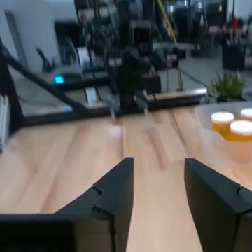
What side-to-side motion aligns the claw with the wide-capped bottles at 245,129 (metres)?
0.171 metres to the right
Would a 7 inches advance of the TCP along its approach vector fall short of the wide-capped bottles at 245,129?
yes
